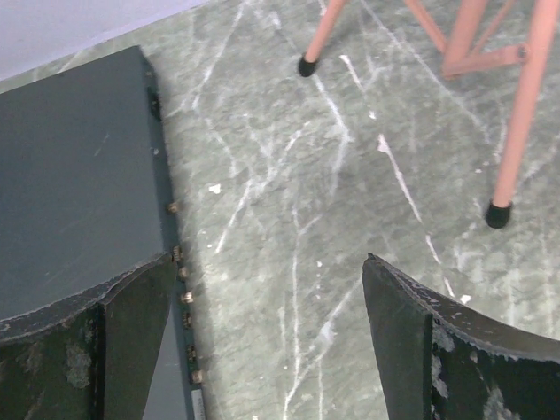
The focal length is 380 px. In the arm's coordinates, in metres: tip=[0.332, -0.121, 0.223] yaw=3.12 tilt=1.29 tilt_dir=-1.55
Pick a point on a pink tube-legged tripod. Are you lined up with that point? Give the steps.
Pink tube-legged tripod: pixel (465, 61)
Spot straight below the gripper: (316, 325)
Offset right in the image ≈ 0.135 m
Offset up in the image ≈ 0.194 m
Image right, in the arm's axes = (cos(yaw), sin(yaw)) = (cos(3.12), sin(3.12)) = (-1.000, 0.022)
Image up, in the arm's axes = (-sin(yaw), cos(yaw)) = (-0.022, -1.000)
Move = offset right × image right + offset up × image up = 0.135 × (-1.000, 0.022) + 0.194 × (-0.022, -1.000) = (-0.139, -0.191) m
Goal = tip + move = (0.332, -0.121) + (-0.139, -0.191) = (0.193, -0.312) m
Distance to move = √((-0.139)² + (-0.191)²) = 0.236 m
Lined up (within 0.02 m)? 0.236 ≥ 0.02, so no
